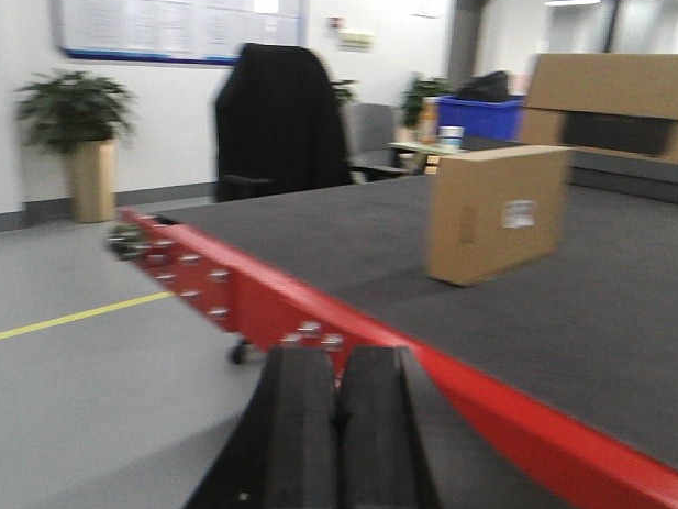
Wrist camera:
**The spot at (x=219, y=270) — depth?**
0.67 m.

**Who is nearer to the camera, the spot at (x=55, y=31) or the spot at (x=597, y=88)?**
The spot at (x=597, y=88).

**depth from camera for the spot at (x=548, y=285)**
0.66 m.

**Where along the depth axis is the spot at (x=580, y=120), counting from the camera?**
1.39 m.

